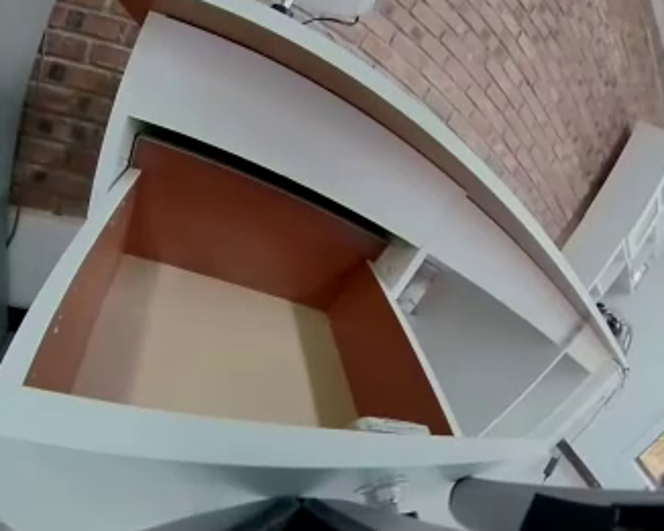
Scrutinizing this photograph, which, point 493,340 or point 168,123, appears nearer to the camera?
point 168,123

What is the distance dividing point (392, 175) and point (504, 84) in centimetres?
103.9

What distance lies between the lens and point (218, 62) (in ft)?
0.69

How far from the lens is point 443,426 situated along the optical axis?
0.737 ft

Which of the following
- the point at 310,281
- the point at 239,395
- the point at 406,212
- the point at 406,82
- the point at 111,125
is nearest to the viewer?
the point at 111,125

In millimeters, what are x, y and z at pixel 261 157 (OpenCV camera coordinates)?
(-55, -90, 250)

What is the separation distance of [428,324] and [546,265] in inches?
23.03

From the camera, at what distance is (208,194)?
268mm

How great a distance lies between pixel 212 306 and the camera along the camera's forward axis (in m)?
0.31

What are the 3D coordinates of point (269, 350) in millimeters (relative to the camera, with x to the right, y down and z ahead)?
(-67, 91, 317)

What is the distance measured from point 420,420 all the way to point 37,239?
0.88 meters

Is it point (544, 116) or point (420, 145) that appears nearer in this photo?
point (420, 145)

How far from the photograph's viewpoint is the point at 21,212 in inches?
21.37

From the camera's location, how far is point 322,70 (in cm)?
20.3

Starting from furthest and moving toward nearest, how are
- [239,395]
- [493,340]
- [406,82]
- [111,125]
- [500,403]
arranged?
[406,82] → [493,340] → [500,403] → [239,395] → [111,125]

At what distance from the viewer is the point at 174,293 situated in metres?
0.29

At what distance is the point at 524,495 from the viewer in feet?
0.30

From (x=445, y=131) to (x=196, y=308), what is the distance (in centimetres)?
27.6

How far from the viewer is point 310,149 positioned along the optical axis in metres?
0.26

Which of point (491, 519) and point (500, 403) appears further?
point (500, 403)

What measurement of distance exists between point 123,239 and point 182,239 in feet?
0.19

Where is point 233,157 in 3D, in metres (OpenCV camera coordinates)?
(-0.084, -0.098, 0.265)

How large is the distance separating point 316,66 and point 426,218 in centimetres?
18.8
